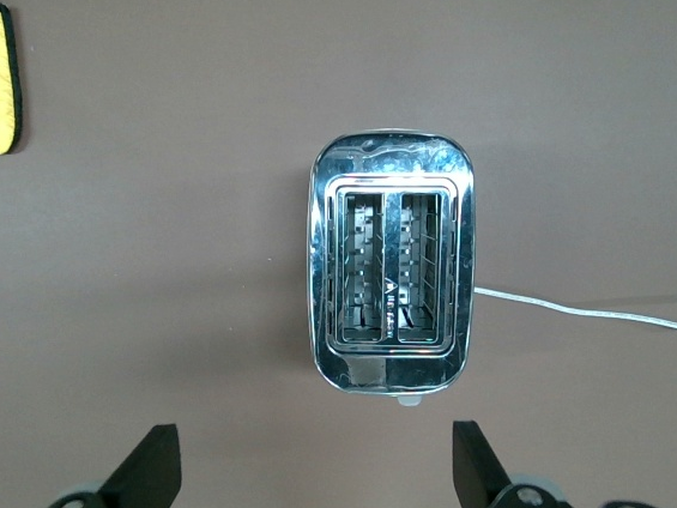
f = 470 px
**what is distance of point 265,506 to the camera
Report lengths in m. Leave out the unit.**
0.642

**what is distance of the toaster at 393,278 to the camera
Report lengths in m. Leave out the unit.**
0.420

**what is distance of point 336,328 to the camera
Report lengths in m. Leave out the unit.**
0.434

**what is distance of point 306,382 to the camera
Report lengths in m. Leave out the unit.**
0.620

**what is distance of point 342,6 to the camera
Report lengths in m. Leave out the unit.**
0.568

